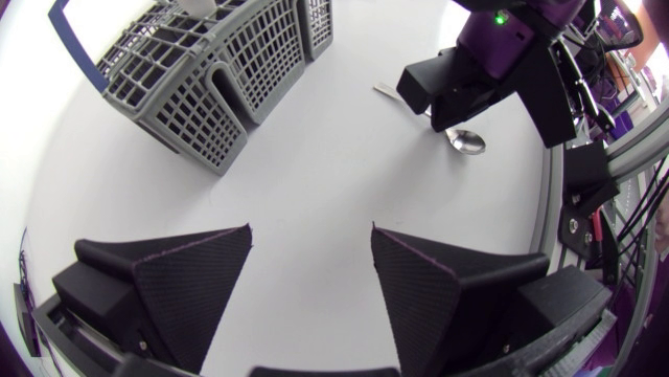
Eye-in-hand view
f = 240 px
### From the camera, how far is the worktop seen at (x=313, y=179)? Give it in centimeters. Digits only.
20.7

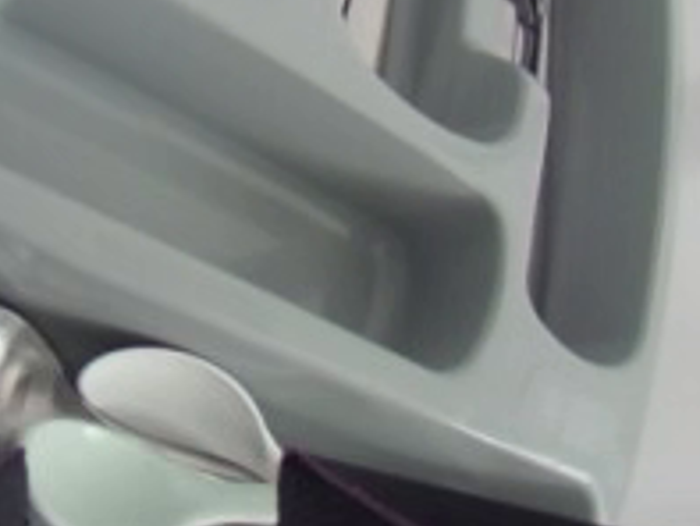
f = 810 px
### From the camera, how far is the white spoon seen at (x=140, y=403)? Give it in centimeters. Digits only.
14.4

